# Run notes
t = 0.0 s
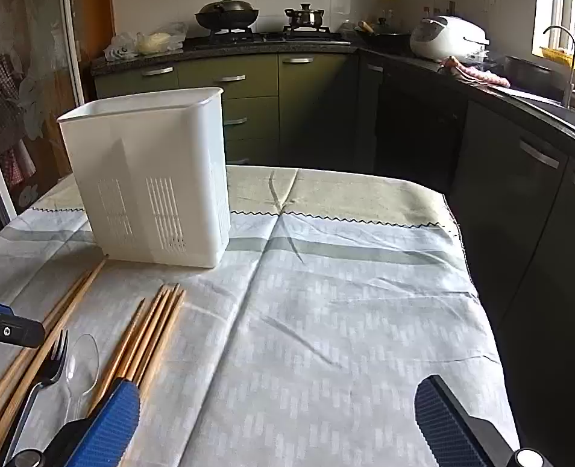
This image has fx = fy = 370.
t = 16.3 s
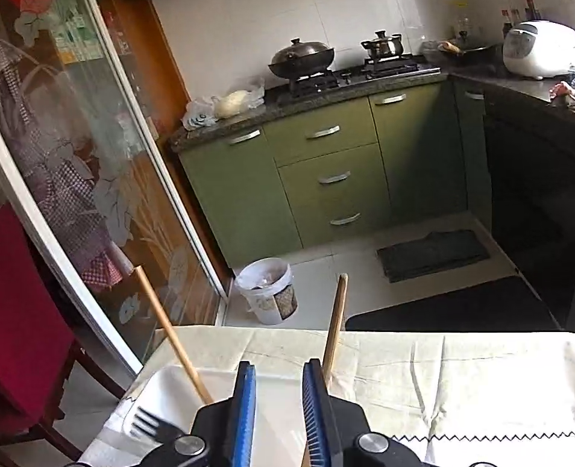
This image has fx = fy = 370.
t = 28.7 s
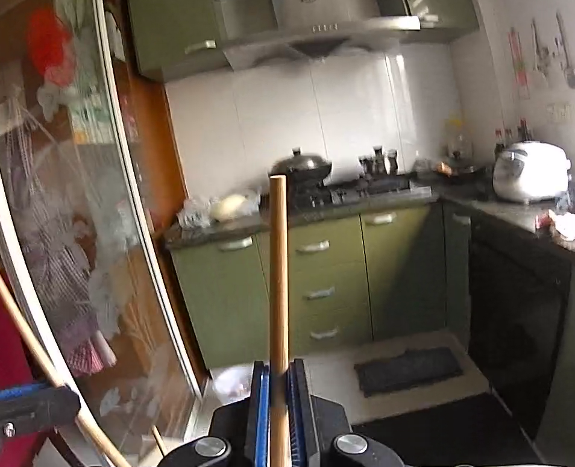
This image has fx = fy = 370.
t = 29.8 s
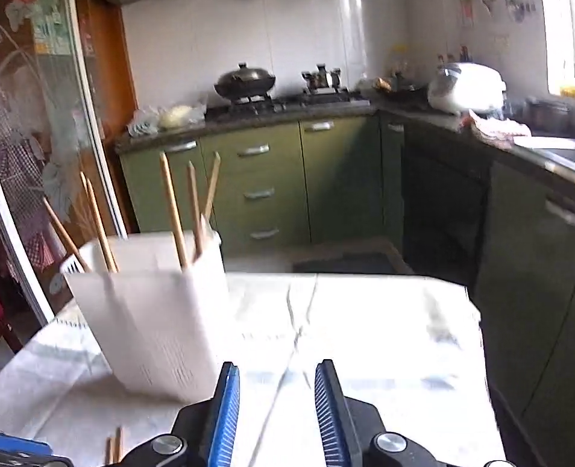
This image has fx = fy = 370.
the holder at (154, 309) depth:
273 millimetres
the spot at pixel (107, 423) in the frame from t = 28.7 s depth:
856 millimetres
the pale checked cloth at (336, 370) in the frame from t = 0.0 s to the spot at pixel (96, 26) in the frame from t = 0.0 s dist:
2102 millimetres
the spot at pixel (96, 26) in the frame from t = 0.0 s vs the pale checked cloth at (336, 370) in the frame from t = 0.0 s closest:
the pale checked cloth at (336, 370) in the frame from t = 0.0 s
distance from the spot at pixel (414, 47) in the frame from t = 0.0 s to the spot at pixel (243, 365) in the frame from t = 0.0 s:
1566 millimetres
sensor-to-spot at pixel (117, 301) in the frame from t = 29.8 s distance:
279 millimetres
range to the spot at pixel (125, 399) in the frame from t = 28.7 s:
1004 millimetres
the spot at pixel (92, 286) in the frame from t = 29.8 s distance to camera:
278 millimetres
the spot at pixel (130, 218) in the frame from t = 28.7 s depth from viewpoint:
1353 millimetres
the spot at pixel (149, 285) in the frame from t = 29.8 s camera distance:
261 millimetres
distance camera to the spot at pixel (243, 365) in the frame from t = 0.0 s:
252 millimetres
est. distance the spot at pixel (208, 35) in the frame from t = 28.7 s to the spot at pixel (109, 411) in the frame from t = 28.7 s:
1619 millimetres
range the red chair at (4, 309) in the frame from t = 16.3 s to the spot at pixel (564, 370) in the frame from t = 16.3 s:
1231 millimetres
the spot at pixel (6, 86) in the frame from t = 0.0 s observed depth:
791 millimetres
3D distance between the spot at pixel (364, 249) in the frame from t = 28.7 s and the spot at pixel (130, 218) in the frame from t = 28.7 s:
1015 millimetres
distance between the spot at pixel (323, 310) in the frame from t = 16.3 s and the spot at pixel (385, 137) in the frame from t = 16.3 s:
806 millimetres
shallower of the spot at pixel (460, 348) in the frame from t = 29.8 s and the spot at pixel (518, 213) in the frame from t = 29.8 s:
the spot at pixel (460, 348) in the frame from t = 29.8 s
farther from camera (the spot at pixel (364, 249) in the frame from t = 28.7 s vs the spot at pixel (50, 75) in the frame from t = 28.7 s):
the spot at pixel (364, 249) in the frame from t = 28.7 s
